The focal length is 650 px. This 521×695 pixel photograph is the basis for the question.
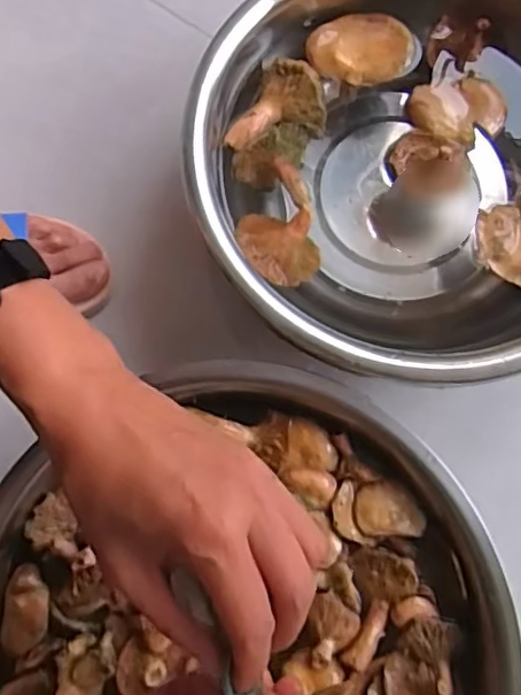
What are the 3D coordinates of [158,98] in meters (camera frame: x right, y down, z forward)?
(-0.094, -0.231, 0.573)

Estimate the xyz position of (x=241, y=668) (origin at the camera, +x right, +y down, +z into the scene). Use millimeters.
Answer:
(-8, 132, 288)

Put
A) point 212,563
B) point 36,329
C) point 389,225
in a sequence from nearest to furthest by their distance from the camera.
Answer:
1. point 212,563
2. point 36,329
3. point 389,225

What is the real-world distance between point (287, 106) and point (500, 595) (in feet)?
1.198

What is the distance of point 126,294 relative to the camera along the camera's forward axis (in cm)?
54.5

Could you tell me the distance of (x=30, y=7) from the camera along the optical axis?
1.946 ft

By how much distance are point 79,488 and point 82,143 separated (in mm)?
384

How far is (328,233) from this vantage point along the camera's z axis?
52.0 centimetres

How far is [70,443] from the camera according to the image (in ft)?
0.929

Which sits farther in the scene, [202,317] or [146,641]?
[202,317]

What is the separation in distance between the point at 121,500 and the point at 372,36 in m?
0.409

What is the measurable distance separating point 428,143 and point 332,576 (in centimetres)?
31.6

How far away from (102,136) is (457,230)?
1.069 ft

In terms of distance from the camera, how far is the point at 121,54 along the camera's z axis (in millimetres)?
584

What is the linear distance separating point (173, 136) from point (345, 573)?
0.378 m

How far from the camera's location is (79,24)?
590 mm

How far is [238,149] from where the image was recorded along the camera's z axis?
47.5 centimetres

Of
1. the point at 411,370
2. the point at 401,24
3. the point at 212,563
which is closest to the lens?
the point at 212,563

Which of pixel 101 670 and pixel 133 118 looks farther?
pixel 133 118

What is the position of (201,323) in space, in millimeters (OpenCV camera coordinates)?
(-49, -22, 540)

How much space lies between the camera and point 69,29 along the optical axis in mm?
589

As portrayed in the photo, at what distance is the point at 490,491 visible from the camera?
53.6 cm
